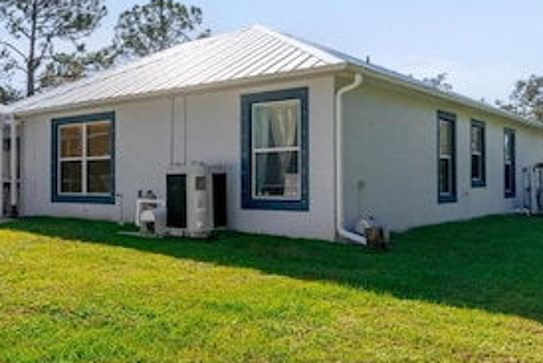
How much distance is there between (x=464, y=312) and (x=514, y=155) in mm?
12173

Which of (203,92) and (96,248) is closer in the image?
(96,248)

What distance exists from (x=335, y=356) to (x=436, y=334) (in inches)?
37.3

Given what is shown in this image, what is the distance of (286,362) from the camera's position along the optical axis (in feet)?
12.5

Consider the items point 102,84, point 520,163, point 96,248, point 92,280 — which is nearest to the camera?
point 92,280

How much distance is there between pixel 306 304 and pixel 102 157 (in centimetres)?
699

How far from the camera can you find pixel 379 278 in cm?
640

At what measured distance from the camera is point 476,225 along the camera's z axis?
39.8 feet

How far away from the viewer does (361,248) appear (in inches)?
325

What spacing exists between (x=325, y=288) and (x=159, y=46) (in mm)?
26053

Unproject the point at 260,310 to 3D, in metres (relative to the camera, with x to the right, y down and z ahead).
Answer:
(-0.11, 1.02, 4.92)

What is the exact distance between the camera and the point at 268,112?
9.23 m

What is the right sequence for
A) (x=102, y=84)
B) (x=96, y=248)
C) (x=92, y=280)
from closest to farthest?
1. (x=92, y=280)
2. (x=96, y=248)
3. (x=102, y=84)

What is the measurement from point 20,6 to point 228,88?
65.9ft

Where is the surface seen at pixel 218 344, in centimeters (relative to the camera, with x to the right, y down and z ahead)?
(-37, 108, 406)

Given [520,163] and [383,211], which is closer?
[383,211]

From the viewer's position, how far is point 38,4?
83.2ft

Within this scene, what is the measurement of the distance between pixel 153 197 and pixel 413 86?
4.50 m

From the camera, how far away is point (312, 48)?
9.48 metres

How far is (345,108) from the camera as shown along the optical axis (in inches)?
355

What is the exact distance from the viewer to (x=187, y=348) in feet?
12.9

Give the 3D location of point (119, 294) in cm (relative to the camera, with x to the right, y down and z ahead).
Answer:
(-135, 100, 523)

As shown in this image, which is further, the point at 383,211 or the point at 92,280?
the point at 383,211
